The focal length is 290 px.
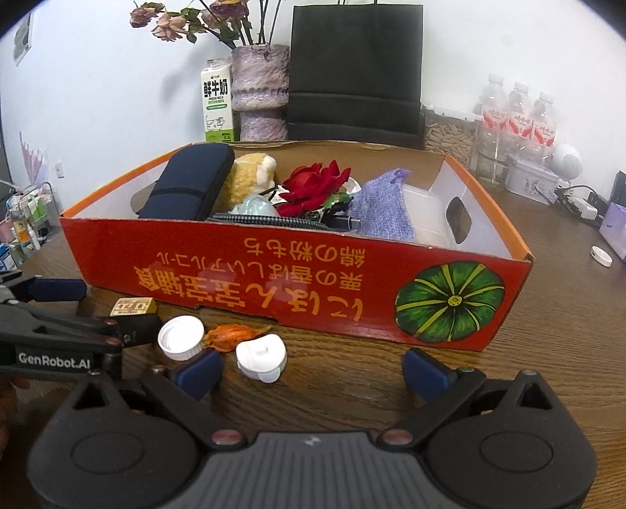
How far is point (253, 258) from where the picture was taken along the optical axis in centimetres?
14.6

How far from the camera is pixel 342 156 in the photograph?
0.317 metres

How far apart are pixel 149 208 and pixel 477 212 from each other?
0.883 feet

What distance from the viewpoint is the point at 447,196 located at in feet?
0.854

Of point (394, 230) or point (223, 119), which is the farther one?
point (223, 119)

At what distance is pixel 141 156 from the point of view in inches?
32.04

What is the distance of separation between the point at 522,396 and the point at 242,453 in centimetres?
8.1

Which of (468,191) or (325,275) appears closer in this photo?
(325,275)

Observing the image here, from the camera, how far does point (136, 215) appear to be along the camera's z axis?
249 mm

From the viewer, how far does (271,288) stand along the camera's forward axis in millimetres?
158

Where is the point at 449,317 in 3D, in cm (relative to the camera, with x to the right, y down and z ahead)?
(7.4, 1.9, 14.5)

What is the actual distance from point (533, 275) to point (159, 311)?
33.2 centimetres

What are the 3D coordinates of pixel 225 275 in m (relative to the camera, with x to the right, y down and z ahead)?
(-0.049, -0.004, 0.158)

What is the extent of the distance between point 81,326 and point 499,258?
199 mm

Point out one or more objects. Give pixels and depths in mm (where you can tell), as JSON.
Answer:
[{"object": "white bottle cap", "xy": [181, 338], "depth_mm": 160}, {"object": "loose white cap", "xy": [601, 257]}, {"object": "beige eraser", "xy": [133, 306], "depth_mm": 175}, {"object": "red cardboard box", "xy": [243, 270], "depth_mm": 153}, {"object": "purple cloth", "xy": [382, 212], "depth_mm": 198}]

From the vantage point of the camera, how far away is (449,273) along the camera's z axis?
0.128m

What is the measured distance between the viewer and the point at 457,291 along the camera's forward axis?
133 mm

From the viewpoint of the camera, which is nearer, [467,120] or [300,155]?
[300,155]
